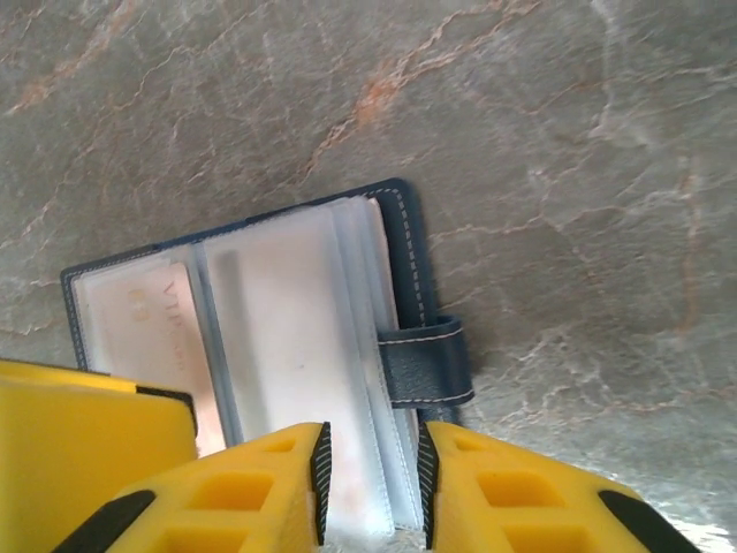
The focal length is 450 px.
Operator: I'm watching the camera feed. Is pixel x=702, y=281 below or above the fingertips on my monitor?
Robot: Pixel x=702, y=281 appears above the fingertips in the frame.
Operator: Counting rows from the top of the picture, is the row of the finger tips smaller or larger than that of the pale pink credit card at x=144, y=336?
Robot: The row number is larger for the finger tips.
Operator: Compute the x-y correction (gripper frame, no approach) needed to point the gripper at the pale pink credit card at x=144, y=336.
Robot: In the gripper's own frame, pointing the fingers straight at the pale pink credit card at x=144, y=336 calls for a shift of 8.6 cm left and 2.2 cm down.
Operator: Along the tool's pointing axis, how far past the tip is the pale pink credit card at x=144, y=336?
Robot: 7.1 cm along the approach axis.
